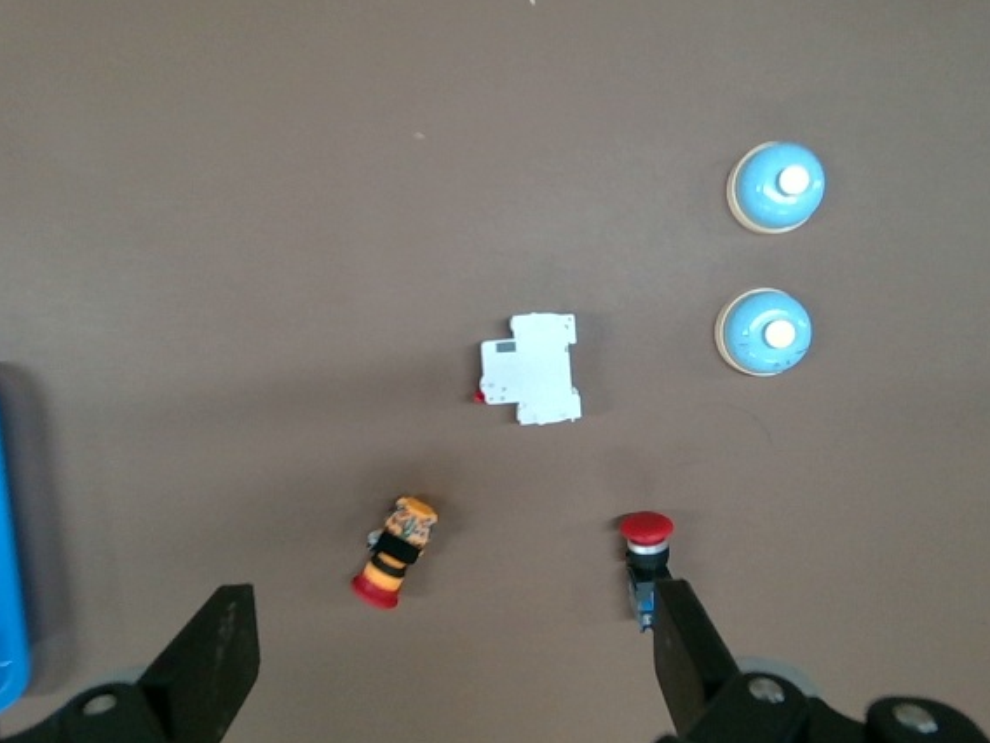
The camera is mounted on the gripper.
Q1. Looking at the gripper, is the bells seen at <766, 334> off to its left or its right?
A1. right

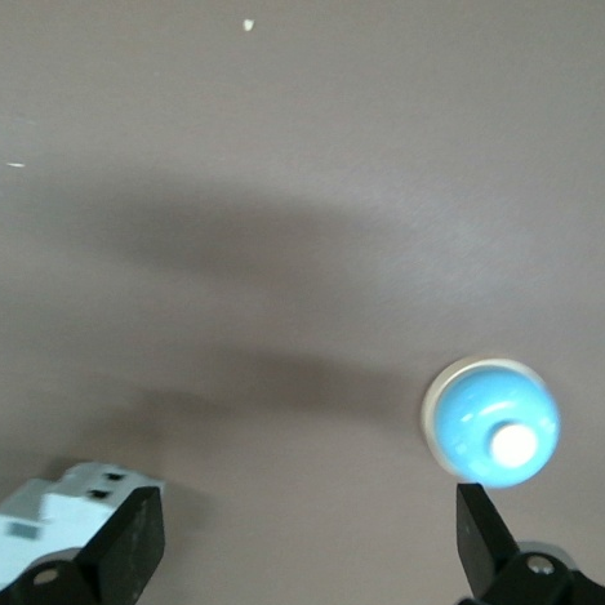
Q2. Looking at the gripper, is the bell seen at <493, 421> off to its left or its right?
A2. right

